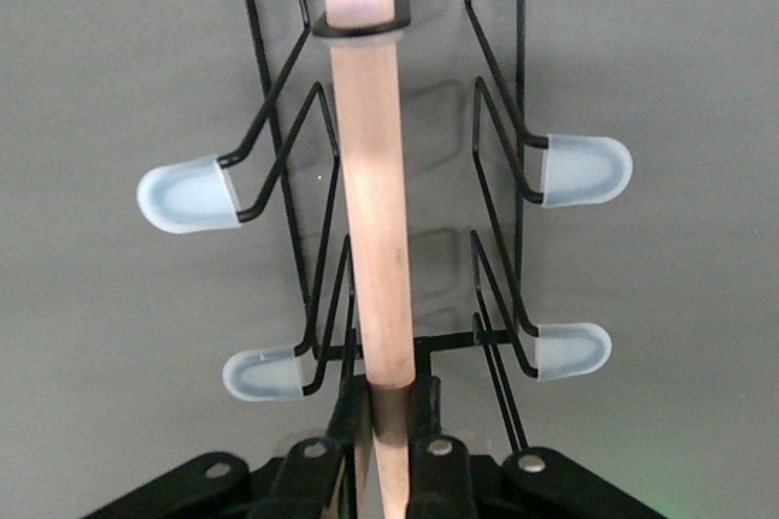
the pale-blue-tipped prong at pixel <185, 197> est. width: 2.2 cm
depth to the pale-blue-tipped prong at pixel <185, 197>: 12.6 cm
